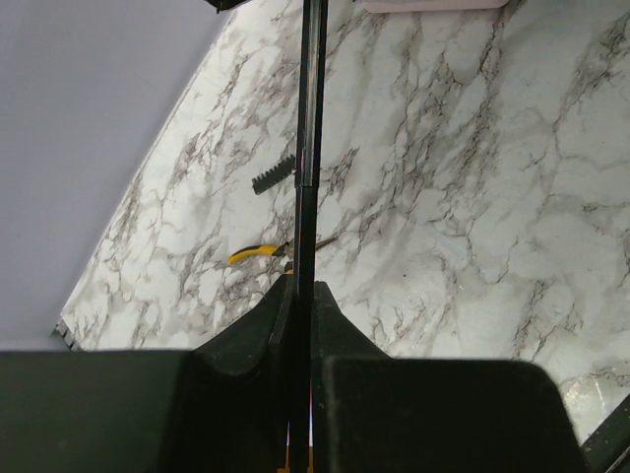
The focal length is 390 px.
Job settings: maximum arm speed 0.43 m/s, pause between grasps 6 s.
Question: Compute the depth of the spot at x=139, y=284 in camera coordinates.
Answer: 0.640 m

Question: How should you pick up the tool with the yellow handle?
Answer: Grip it gently by its yellow handle and keep clear of its pointed metal end.

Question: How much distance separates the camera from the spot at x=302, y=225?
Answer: 0.097 m

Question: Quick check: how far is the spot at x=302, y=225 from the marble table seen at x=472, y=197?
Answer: 0.382 m

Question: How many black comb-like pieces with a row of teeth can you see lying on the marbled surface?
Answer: I can see one.

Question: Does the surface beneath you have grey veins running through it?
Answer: Yes, it has a white marble pattern with grey veins.

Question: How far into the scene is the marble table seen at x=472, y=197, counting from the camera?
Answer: 0.432 m

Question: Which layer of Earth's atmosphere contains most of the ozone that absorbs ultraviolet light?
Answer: The stratosphere contains most of that ozone.

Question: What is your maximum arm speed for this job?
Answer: My maximum arm speed is 0.43 m/s.

